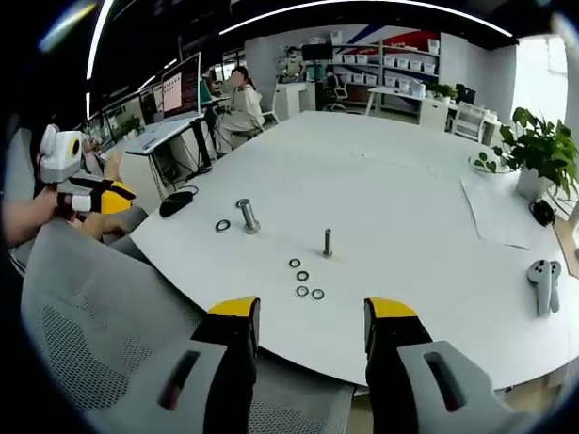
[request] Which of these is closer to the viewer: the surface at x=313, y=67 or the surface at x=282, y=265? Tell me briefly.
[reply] Should be the surface at x=282, y=265.
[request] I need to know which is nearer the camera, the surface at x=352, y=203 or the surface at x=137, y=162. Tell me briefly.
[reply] That's the surface at x=352, y=203.
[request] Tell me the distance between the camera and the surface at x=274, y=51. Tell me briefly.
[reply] The depth is 3527 millimeters.
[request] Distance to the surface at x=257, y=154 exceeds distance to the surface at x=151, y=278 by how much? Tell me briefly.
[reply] 359 millimeters farther.
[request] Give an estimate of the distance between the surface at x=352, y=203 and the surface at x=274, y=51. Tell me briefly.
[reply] About 5053 millimeters.
